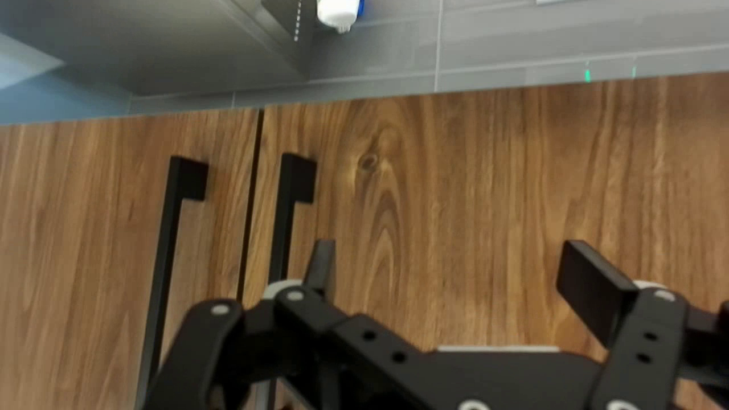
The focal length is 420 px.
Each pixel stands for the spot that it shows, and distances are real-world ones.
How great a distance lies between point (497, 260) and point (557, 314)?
0.05 m

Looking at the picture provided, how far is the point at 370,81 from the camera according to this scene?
29.21 inches

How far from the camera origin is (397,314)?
28.4 centimetres

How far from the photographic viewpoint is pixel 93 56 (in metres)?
0.73

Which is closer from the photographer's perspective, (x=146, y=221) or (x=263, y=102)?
(x=146, y=221)

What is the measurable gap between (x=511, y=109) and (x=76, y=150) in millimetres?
435

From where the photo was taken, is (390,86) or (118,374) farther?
(390,86)

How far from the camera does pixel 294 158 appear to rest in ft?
0.99

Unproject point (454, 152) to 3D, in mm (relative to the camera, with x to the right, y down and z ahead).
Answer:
(60, -37, 290)

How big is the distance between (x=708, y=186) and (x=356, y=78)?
0.60 meters

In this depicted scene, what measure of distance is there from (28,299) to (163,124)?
0.765 feet

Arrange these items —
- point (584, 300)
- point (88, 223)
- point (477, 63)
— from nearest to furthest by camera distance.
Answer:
point (584, 300) → point (88, 223) → point (477, 63)

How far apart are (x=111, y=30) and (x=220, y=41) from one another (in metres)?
0.16

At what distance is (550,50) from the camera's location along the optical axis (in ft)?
2.09

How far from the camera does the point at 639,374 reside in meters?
0.08

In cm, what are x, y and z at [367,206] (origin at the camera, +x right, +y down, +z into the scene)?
(0.0, 0.0, 30.7)

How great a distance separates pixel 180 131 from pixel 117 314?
177 millimetres

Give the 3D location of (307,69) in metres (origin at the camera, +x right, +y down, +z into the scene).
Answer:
(-0.108, -0.243, 0.744)

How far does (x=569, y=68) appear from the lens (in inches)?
24.43

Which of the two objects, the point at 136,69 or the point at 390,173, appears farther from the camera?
the point at 136,69

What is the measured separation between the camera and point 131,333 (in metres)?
0.37

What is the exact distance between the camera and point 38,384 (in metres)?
0.41

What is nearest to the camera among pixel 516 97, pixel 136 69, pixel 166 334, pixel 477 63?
pixel 516 97
